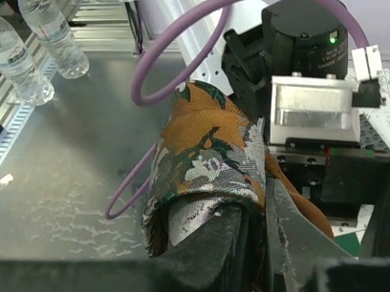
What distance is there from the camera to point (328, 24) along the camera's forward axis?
272 millimetres

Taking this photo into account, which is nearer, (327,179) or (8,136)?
(327,179)

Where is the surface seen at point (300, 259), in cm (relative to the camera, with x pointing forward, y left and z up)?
(7.5, -2.0, -2.1)

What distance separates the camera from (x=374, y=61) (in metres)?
0.21

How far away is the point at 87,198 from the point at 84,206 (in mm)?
16

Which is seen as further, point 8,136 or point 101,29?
point 101,29

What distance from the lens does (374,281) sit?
31 mm

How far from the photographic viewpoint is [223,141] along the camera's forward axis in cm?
12.6

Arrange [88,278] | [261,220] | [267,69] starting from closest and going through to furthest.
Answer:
[88,278] < [261,220] < [267,69]

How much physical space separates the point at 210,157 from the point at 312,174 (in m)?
0.18

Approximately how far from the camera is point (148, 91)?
85.3 centimetres

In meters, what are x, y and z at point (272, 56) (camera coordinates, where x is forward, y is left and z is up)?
(0.313, -0.060, 0.069)

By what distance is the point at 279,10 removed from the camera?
299 mm

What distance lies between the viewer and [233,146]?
0.409 feet

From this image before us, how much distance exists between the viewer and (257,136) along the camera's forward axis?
0.444 ft

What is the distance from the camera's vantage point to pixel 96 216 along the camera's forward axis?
0.70 metres

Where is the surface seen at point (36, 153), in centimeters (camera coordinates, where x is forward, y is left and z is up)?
(81.0, 28.4, -1.2)

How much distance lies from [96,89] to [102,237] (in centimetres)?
34.2

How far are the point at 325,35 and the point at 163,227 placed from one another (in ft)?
0.67

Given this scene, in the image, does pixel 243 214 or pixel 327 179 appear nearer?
pixel 243 214

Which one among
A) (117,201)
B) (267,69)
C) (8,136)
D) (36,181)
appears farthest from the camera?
(8,136)

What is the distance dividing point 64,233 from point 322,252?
0.66 meters

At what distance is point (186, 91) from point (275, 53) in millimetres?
167
